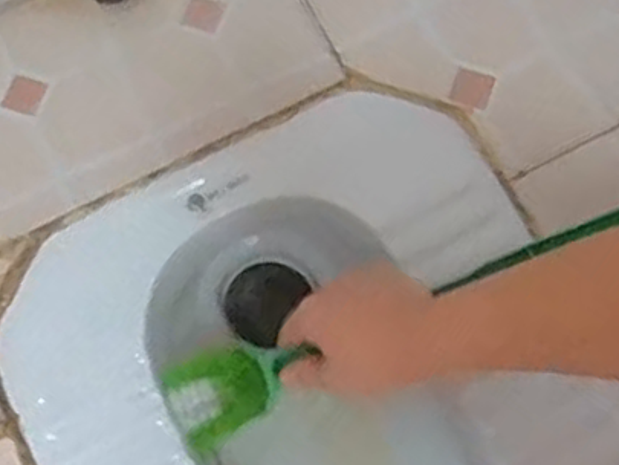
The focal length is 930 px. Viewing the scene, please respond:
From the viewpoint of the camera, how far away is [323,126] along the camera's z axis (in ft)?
2.277

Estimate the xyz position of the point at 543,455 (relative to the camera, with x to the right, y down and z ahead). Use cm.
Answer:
(15.7, 14.9, 62.5)

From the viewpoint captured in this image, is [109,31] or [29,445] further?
[109,31]

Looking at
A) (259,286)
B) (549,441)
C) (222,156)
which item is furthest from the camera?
(259,286)

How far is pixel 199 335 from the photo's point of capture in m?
0.796

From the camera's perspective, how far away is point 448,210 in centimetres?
67.2

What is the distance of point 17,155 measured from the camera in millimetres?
691

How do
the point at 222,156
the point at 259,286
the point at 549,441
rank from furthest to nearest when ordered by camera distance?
the point at 259,286 → the point at 222,156 → the point at 549,441

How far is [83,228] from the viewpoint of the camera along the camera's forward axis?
0.680m

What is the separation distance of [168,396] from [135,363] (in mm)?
36

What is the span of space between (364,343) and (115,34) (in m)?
0.325

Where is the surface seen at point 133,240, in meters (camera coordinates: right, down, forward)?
(-0.128, 0.006, 0.680)

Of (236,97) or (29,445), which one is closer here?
(29,445)

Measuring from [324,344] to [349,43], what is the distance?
248 mm

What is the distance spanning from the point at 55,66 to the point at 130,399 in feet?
0.851

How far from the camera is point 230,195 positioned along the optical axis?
688mm

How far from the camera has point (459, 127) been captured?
68.2 centimetres

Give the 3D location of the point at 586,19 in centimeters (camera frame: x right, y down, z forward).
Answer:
(21.1, -16.3, 69.9)

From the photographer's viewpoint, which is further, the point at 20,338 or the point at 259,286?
the point at 259,286

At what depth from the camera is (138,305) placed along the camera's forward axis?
67.2 centimetres

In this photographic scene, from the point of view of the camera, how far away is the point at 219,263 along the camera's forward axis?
0.790 m

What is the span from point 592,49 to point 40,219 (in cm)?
42.9

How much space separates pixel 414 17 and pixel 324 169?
138mm
